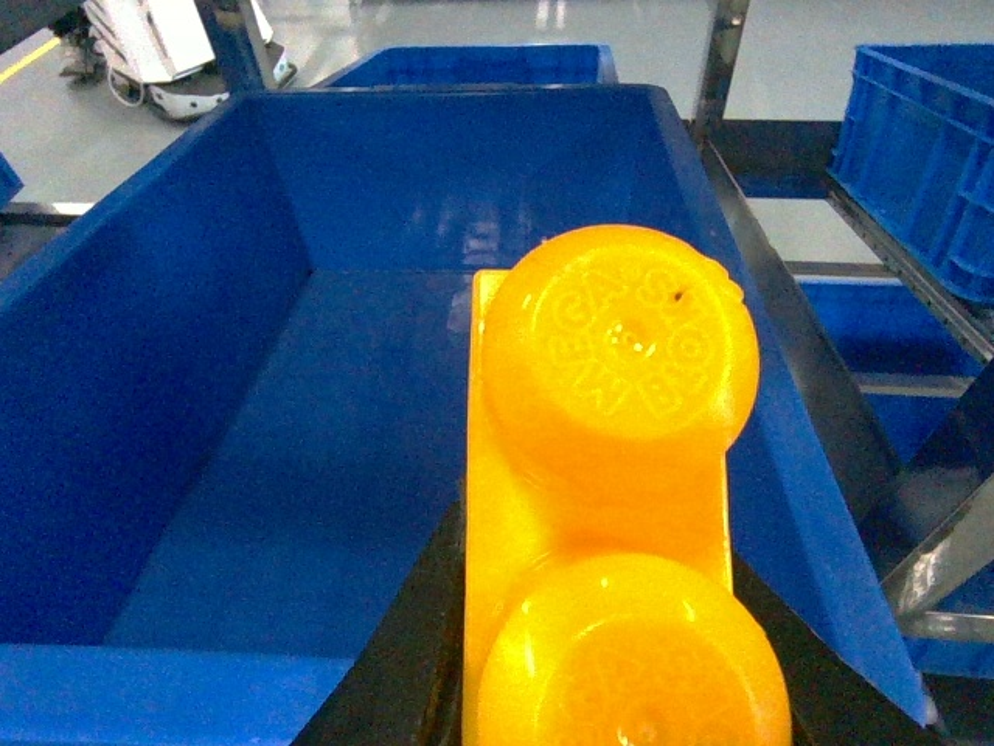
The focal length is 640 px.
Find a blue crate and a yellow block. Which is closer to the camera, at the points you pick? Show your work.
Blue crate: at (539, 62), depth ~ 86.1 cm
Yellow block: at (615, 353), depth ~ 6.0 cm
Compare the depths: 6.0 < 86.1
Closer: yellow block
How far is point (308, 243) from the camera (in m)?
0.605
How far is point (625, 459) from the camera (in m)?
0.060
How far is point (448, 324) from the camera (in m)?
0.556
